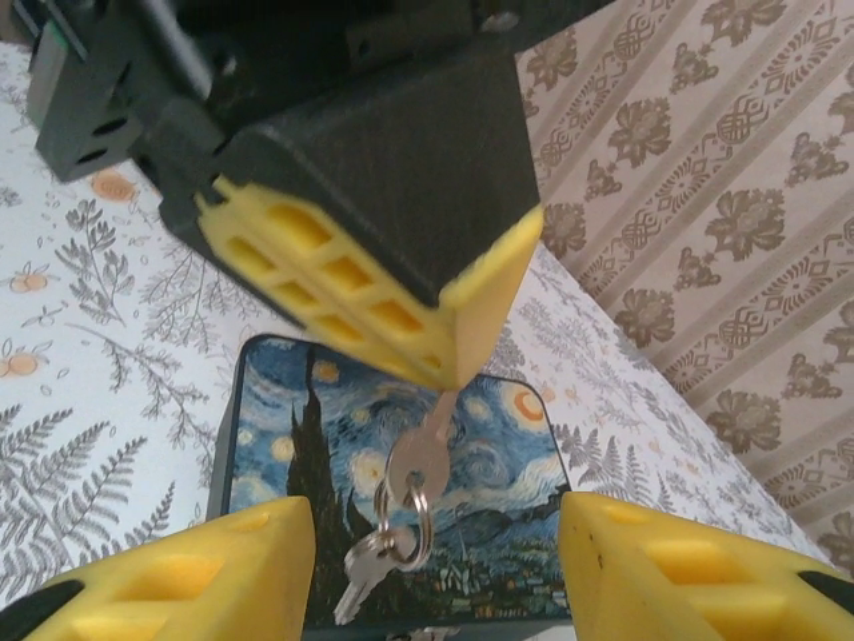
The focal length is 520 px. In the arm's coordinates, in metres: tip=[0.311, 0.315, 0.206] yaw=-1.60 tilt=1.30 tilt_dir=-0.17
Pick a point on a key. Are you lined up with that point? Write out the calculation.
Key: pixel (427, 456)
Where the gripper would land if lowered vertically: below the picture
Offset right in the picture ≈ 0.002 m
Offset up in the picture ≈ 0.017 m
Picture right, in the arm's axes = (cos(yaw), sin(yaw)) = (cos(-1.60), sin(-1.60)) = (-0.029, -1.000)
Picture up, in the arm's axes = (-sin(yaw), cos(yaw)) = (1.000, -0.029)
Move = offset right * picture right + offset up * picture up = 0.002 * (-0.029, -1.000) + 0.017 * (1.000, -0.029) = (0.017, -0.002) m
Target = tip + move = (0.311, 0.315) + (0.017, -0.002) = (0.328, 0.313) m
Distance to move = sqrt(0.017^2 + (-0.002)^2) = 0.017 m
Lined up (within 0.02 m)? 0.017 < 0.02, so yes
